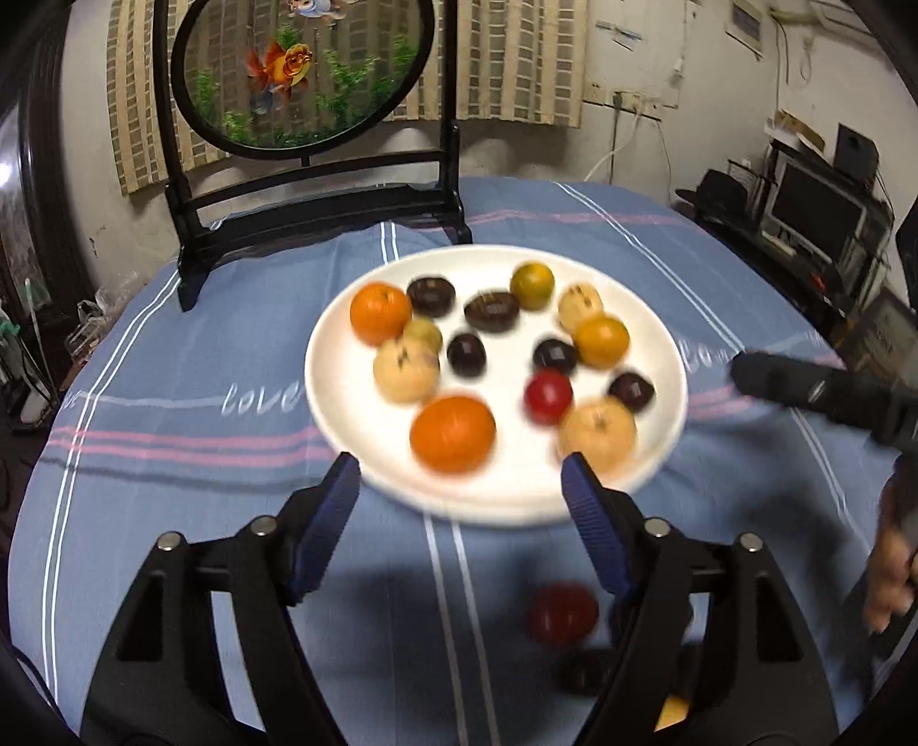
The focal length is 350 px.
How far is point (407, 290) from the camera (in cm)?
27.9
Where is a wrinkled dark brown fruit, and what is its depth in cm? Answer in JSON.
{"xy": [492, 310], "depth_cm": 25.7}
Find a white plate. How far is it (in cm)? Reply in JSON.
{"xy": [660, 339], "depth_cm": 22.9}
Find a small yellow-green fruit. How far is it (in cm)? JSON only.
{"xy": [423, 334], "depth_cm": 23.1}
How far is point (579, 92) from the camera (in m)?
0.698
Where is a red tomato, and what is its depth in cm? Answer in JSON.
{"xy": [563, 614], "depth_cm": 11.4}
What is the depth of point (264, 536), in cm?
6.6
